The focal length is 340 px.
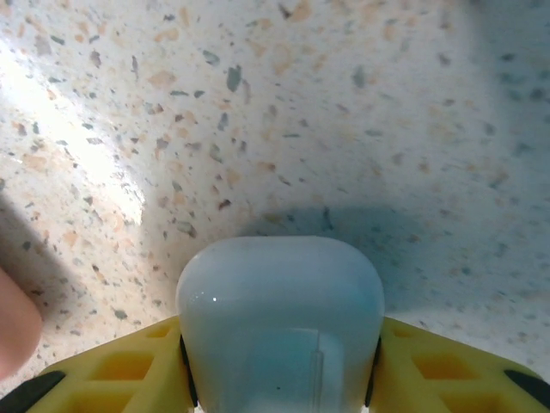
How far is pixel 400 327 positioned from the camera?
81 mm

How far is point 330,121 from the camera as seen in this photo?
0.07 m

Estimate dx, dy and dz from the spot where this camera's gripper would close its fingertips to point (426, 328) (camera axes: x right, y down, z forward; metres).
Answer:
(0.046, 0.003, 0.013)

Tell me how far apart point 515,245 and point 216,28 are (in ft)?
0.31

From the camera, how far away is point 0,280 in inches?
3.21

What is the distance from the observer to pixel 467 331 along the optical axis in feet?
0.35

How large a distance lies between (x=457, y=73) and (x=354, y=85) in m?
0.02

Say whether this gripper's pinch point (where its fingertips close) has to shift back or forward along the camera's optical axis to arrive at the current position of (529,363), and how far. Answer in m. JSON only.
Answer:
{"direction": "forward", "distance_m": 0.023}

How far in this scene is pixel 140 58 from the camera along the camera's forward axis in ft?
0.22

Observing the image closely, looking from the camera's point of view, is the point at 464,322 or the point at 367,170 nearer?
the point at 367,170

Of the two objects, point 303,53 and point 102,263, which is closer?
point 303,53

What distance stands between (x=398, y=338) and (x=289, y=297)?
0.03 meters

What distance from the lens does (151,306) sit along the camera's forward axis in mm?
97

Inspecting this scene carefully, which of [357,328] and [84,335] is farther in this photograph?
[84,335]

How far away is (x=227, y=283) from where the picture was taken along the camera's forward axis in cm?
6.7

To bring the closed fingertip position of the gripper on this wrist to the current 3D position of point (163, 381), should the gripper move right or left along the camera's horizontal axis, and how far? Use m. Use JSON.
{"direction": "left", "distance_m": 0.023}

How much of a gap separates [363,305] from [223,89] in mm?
53

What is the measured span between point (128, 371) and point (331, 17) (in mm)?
83

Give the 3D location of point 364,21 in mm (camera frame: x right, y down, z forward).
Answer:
(18, -37, 66)

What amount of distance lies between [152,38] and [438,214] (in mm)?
78

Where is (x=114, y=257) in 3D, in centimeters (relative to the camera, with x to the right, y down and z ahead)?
(-4.3, 1.3, 8.9)

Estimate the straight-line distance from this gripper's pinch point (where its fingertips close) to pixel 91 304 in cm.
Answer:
5.5

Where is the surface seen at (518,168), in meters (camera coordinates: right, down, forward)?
(0.060, -0.010, 0.082)

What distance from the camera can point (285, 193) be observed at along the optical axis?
0.08 m

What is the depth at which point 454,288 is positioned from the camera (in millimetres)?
99
